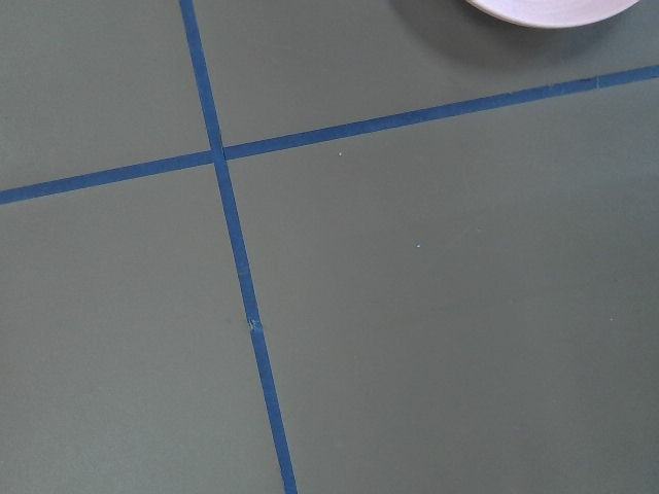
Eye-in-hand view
camera to the surface at (280, 97) distance pls
14.5 inches.
camera to the surface at (233, 182) distance pls
14.6 inches.
camera to the surface at (71, 297) distance pls
14.5 inches.
camera to the surface at (95, 275) distance pls
14.5 inches.
camera to the surface at (518, 330) distance pls
15.4 inches.
camera to the surface at (178, 196) distance pls
14.5 inches.
What's the range from the camera to the surface at (558, 339)?
15.5 inches.
